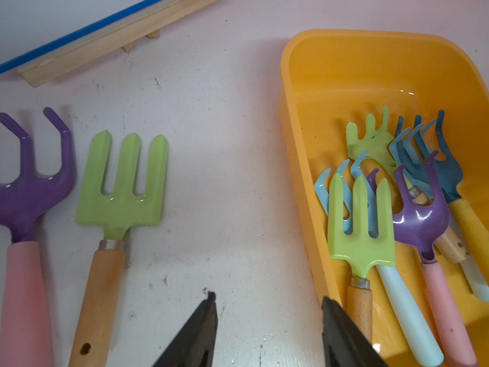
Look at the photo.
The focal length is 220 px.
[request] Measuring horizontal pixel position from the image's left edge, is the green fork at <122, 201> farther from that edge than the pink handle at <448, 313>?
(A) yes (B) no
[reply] B
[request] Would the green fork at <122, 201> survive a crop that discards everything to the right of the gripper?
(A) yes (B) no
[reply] A
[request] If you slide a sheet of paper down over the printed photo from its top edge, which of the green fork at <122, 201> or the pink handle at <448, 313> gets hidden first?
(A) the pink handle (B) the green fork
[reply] B
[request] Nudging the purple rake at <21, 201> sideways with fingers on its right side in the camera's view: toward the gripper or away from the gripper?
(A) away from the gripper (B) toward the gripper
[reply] A
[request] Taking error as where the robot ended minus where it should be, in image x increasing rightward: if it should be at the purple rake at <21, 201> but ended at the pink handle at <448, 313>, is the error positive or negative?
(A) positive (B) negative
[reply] A
